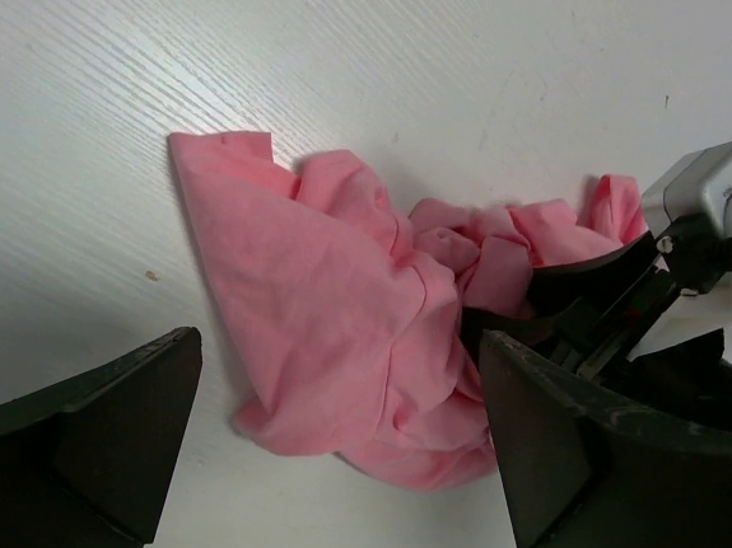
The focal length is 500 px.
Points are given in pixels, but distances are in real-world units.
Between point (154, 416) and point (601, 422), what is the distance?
0.095 m

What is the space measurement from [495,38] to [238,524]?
0.329 m

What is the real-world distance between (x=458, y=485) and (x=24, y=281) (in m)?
0.287

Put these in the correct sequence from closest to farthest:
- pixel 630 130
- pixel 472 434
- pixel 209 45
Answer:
pixel 209 45
pixel 472 434
pixel 630 130

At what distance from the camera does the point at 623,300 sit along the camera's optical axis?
0.208 metres

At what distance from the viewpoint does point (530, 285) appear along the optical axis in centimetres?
29.4

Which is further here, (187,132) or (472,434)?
(472,434)

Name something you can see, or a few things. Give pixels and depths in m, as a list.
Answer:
- pink t-shirt (327, 318): 0.243 m

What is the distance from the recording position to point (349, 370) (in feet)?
0.809

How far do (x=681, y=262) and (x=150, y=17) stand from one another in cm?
23.7

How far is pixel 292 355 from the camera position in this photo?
245mm

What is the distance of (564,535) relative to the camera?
88 mm

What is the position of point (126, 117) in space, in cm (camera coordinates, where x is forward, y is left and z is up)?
(22.0, 10.7, 7.0)

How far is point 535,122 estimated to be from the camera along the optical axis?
1.114 feet

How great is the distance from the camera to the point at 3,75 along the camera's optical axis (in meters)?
0.197

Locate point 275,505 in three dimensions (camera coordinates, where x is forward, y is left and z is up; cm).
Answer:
(28.9, 5.3, -13.6)

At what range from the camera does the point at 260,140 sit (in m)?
0.246
